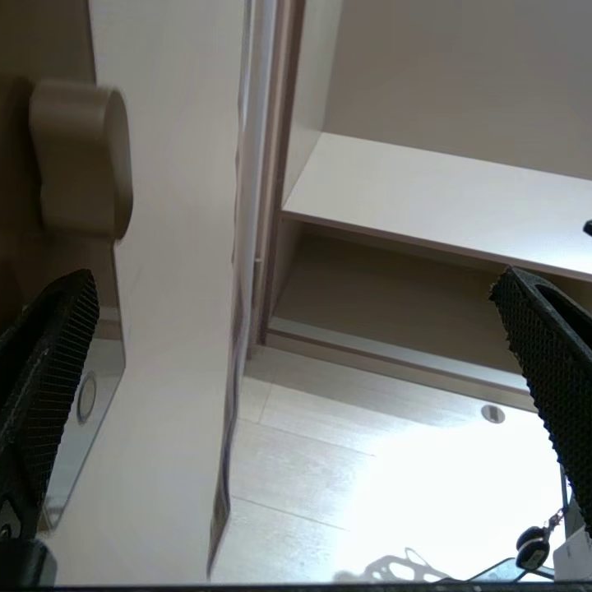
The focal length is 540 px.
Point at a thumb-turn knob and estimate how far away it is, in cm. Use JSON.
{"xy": [80, 156], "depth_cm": 11.2}
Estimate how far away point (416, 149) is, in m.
1.41
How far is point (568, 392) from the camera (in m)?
0.10
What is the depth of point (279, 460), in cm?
111.0
